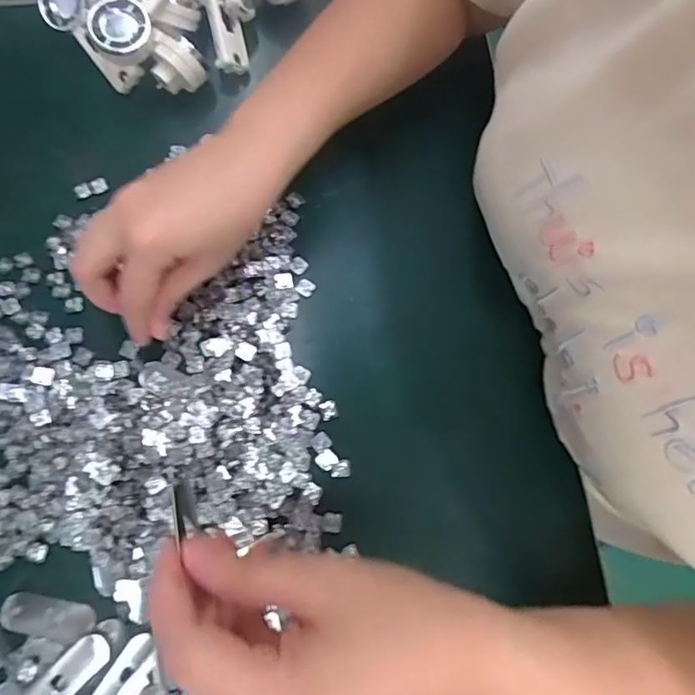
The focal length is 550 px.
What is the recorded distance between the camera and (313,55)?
0.30 m

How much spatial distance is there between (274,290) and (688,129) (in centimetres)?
24.2

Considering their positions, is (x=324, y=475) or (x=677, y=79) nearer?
(x=677, y=79)

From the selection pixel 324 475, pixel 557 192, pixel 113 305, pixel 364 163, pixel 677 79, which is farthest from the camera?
pixel 364 163

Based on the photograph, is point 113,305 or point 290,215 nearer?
point 113,305

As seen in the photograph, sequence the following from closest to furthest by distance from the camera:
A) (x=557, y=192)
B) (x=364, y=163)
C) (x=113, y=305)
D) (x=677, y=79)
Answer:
(x=677, y=79) → (x=557, y=192) → (x=113, y=305) → (x=364, y=163)

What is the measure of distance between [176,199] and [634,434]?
232 mm

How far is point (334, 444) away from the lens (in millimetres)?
350

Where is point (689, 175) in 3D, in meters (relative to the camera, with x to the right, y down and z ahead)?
(0.123, -0.063, 0.199)

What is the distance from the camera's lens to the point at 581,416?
10.68 inches

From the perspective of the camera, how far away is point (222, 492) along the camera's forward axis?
0.33 metres

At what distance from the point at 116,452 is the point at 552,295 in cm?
25.6

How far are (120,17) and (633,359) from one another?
14.10 inches

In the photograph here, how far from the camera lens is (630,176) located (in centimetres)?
21.7

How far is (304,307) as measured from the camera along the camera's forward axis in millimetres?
362

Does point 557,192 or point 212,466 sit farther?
point 212,466

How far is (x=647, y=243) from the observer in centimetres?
22.0

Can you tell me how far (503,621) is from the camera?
0.768 feet

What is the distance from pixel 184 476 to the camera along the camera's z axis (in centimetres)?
33.2

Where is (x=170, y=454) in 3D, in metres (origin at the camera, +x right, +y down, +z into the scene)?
(-0.105, 0.061, 0.331)

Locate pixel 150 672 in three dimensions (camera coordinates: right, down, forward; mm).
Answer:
(-107, 172, 320)

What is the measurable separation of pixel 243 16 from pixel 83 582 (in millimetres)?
383

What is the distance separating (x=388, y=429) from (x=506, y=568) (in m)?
0.10
